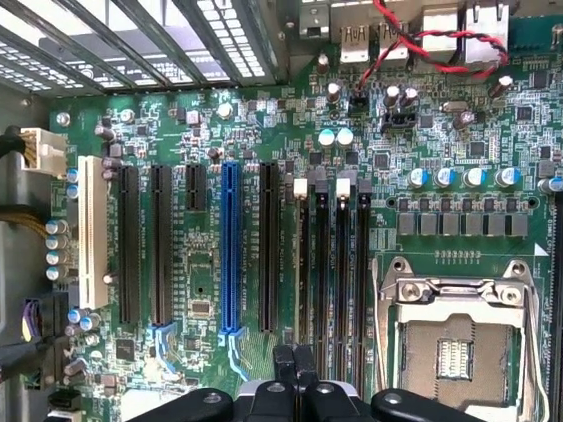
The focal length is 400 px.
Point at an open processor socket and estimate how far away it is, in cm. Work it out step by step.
Pixel: (456, 345)
Endpoints: (377, 346), (538, 350)
Size in the image = sqrt((538 - 377)**2 + (350 - 346)**2) = 161 px
Real size ~ 7.5 cm
Distance from the camera = focal length * real size / size in the image = 400 * 7.5 / 161 = 18.6 cm
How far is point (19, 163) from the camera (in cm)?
22.3
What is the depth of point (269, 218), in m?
0.209
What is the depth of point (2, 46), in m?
0.167
